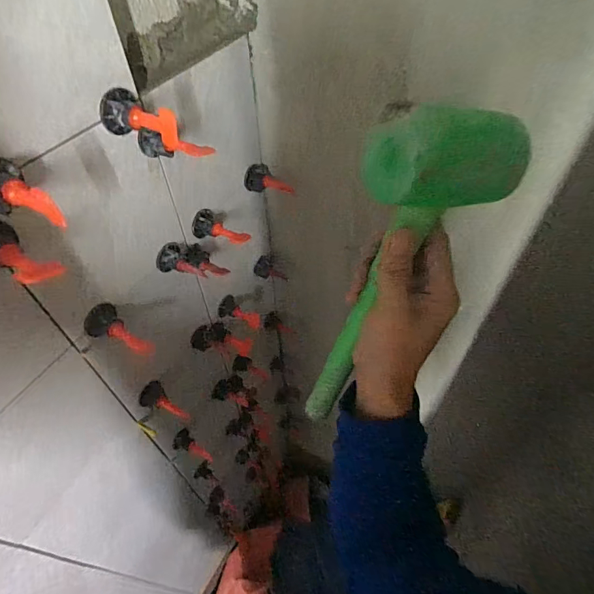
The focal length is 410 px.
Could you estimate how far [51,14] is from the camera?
24.2 cm

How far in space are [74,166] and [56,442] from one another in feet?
0.839

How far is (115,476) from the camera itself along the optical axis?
1.614 feet

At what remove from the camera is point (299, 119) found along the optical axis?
0.446 m

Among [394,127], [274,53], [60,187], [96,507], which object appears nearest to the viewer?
[394,127]

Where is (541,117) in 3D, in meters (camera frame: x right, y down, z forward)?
(0.199, -0.147, 0.331)

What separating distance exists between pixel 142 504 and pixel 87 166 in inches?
19.11

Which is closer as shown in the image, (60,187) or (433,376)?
(60,187)

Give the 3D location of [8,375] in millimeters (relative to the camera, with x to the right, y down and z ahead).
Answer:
(-221, 60, 311)

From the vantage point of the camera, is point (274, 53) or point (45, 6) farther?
point (274, 53)

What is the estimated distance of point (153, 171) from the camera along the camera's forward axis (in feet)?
1.180

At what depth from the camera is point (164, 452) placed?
57.5 centimetres

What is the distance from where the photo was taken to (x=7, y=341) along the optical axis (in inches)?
11.73

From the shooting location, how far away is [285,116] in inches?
17.80

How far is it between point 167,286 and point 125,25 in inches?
9.27

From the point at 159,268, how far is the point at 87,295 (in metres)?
0.080

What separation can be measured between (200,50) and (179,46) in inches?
0.96

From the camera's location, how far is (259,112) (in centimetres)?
46.3

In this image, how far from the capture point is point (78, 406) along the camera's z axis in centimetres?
38.9

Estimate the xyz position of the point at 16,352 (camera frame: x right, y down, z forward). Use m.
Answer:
(-0.213, 0.042, 0.308)

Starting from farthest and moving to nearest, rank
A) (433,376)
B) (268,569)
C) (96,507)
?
(268,569)
(433,376)
(96,507)

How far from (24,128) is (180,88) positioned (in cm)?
14.1

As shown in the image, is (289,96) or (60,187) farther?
(289,96)
